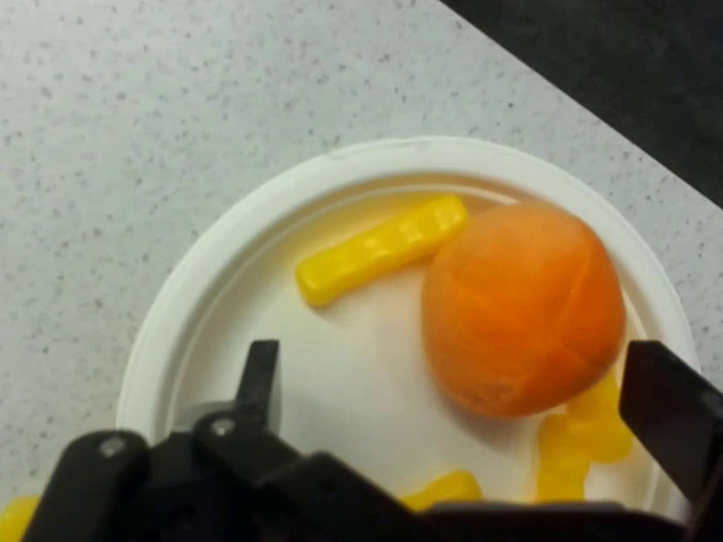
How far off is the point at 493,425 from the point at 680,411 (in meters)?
0.071

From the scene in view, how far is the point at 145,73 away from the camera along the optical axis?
0.178 m

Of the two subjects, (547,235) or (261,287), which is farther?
(261,287)

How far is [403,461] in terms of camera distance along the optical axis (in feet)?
0.637

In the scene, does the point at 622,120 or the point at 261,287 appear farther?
the point at 622,120

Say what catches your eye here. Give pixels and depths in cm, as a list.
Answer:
- plate (434, 156): 18.7 cm
- orange plush toy (525, 308): 15.3 cm

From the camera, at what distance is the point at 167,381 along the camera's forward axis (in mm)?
171

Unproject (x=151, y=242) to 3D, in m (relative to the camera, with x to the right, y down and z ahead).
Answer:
(-0.061, -0.008, 0.180)

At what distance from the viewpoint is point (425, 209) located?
0.184 metres

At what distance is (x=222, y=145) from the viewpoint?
18.4 centimetres

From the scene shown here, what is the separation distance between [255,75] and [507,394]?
113 millimetres

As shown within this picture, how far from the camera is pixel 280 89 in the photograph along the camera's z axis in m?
0.187

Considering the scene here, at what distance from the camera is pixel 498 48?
0.200 metres

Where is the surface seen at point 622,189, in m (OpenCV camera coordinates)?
(0.084, -0.026, 0.210)

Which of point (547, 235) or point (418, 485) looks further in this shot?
point (418, 485)

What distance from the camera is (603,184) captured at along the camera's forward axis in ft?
0.686

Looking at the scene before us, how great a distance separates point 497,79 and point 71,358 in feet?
0.500

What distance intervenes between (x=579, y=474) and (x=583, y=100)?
1.075 metres
